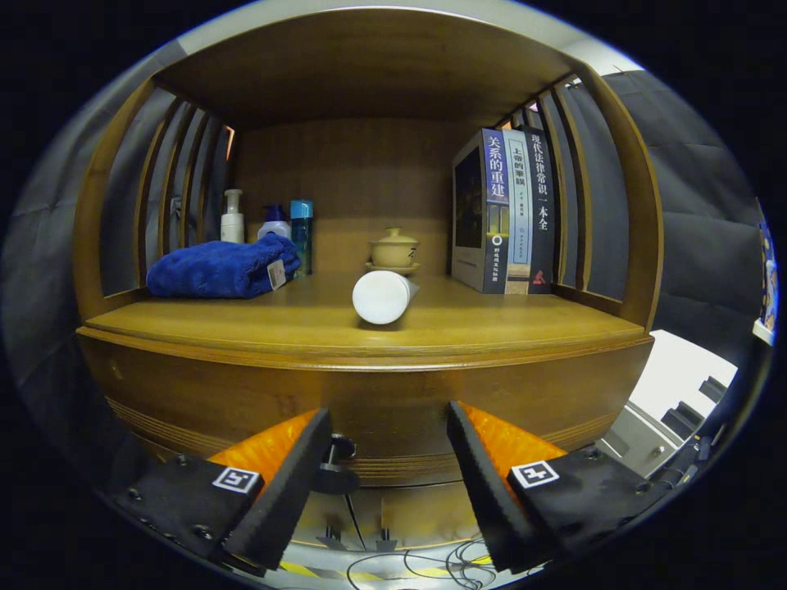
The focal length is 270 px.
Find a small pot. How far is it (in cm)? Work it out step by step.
Pixel: (396, 247)
Endpoints: (371, 247), (416, 247)
Size in pixels = 416 − 371 = 45 px
Real size ≈ 7.1 cm
Depth = focal length × real size / size in pixels = 270 × 7.1 / 45 = 42.6 cm
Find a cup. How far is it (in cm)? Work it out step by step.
Pixel: (384, 292)
Endpoints: (357, 281), (403, 311)
Size in pixels = √((403 − 357)² + (311 − 281)²) = 55 px
Real size ≈ 3.7 cm
Depth = focal length × real size / size in pixels = 270 × 3.7 / 55 = 18.2 cm
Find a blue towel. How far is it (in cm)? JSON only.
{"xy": [213, 269], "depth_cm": 24.2}
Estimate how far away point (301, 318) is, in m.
0.20
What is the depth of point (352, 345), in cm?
15.2
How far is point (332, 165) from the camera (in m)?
0.45
